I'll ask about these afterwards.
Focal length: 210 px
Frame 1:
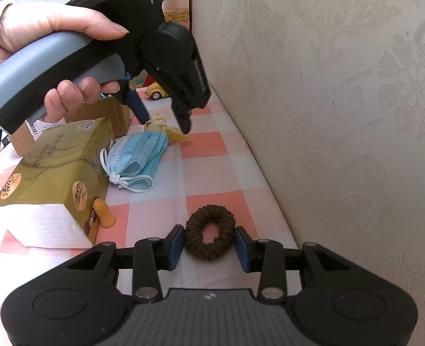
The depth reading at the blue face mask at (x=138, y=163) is 7.4 in.
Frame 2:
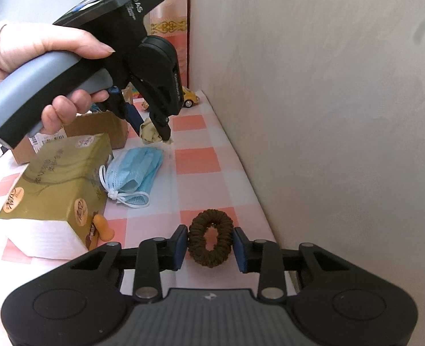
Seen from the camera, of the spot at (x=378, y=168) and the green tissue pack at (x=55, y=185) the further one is the green tissue pack at (x=55, y=185).
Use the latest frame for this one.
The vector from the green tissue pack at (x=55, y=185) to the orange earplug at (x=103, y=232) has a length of 2.4 in.
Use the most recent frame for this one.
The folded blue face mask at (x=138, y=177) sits 8.1 in from the camera.
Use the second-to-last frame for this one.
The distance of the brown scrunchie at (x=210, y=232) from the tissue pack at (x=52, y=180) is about 5.2 in.
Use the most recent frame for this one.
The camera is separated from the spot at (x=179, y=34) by 27.7 in.
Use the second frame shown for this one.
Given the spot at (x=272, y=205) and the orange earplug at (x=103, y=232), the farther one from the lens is the spot at (x=272, y=205).
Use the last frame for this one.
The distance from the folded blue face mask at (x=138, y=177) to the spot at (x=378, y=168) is 7.8 in.
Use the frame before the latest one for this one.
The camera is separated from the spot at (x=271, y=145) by 8.3 in.
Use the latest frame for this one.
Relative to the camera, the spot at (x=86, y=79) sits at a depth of 5.2 in.
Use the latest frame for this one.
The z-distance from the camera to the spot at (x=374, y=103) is 3.0 in.
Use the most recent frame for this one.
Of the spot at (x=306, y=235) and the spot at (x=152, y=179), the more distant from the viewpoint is the spot at (x=152, y=179).
